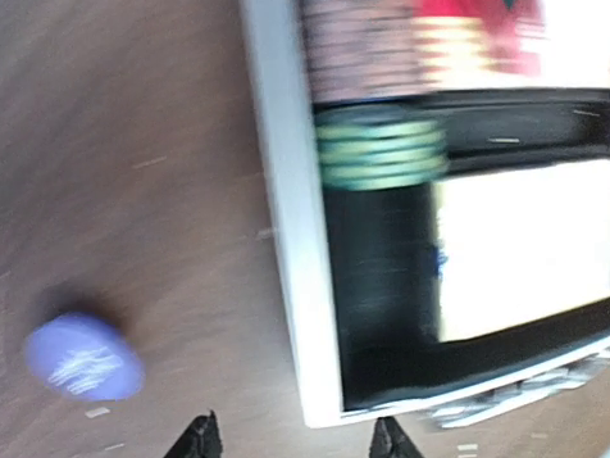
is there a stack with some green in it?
yes, there's a stack with green in it.
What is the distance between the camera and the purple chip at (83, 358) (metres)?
around 0.159 metres
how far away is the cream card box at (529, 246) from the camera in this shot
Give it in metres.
around 0.157 metres
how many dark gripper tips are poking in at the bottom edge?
there are two gripper tips at the bottom.
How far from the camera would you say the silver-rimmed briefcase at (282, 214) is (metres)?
around 0.135 metres
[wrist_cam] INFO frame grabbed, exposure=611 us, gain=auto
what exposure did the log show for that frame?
611 us
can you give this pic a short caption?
open poker chip case on a table
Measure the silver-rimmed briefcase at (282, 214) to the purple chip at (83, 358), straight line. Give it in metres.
around 0.106 metres
